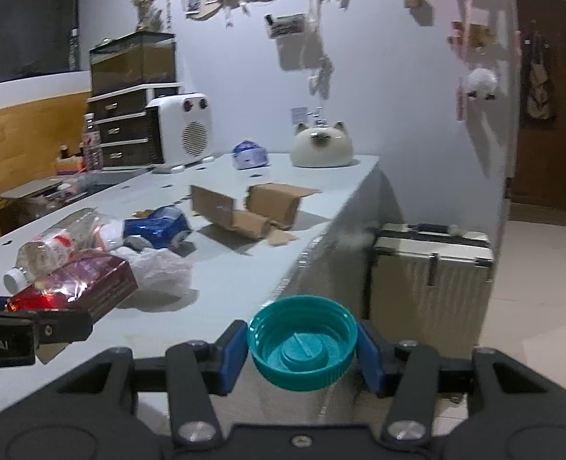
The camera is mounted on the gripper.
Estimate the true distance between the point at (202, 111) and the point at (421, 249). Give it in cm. Approximately 78.5 cm.
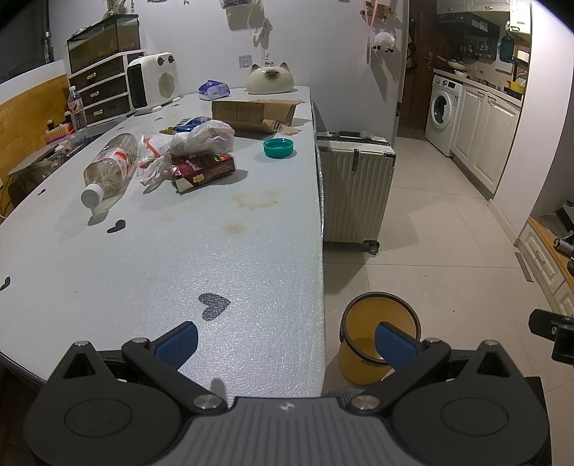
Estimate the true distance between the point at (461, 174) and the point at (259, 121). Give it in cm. Approximately 237.4 cm.
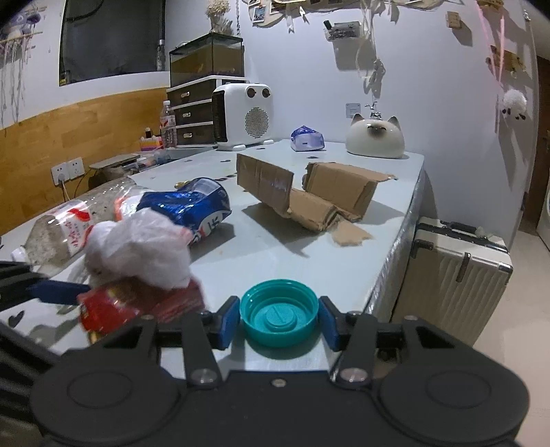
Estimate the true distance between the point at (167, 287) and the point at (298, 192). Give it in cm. Approximately 24.1 cm.
